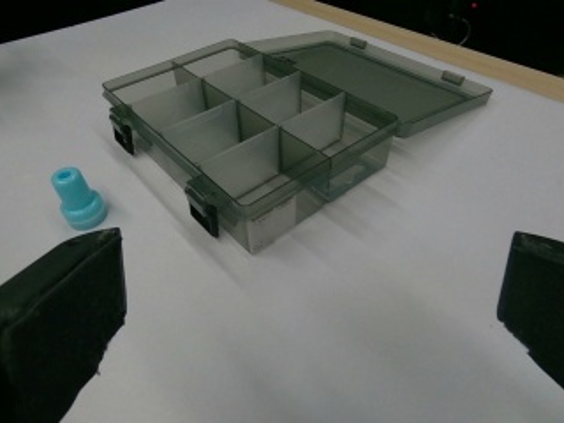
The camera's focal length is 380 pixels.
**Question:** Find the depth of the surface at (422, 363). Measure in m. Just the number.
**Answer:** 0.181

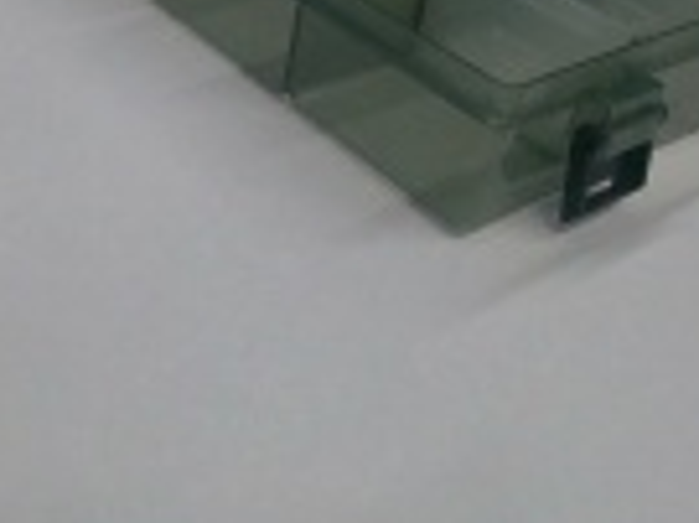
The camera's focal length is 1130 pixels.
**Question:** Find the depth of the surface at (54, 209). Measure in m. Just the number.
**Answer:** 0.247

